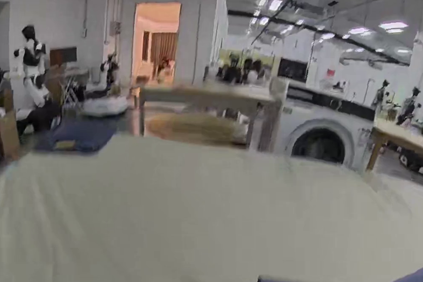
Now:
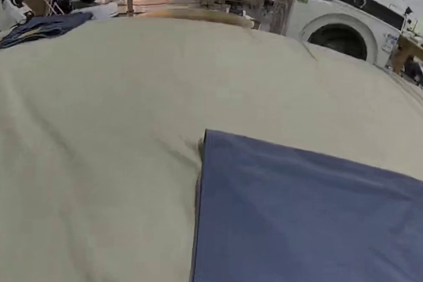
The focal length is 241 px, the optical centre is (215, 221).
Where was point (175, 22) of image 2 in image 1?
[185, 147]
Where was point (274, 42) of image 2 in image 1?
[265, 164]
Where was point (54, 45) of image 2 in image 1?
[89, 163]
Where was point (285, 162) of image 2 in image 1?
out of view
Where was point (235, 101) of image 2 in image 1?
[235, 241]
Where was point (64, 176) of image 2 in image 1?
out of view
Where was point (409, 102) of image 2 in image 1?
[375, 201]
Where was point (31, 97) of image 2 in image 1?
[88, 224]
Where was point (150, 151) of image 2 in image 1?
out of view
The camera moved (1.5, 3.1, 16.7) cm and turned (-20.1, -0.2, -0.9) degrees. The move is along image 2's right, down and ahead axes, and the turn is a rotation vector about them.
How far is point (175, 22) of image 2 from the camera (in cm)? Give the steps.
In image 1: (185, 147)
Lens distortion: too large to triangulate
Depth by eye ≈ 54.3 cm
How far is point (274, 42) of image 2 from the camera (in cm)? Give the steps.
In image 1: (265, 164)
Lens distortion: too large to triangulate
Depth by eye ≈ 50.9 cm
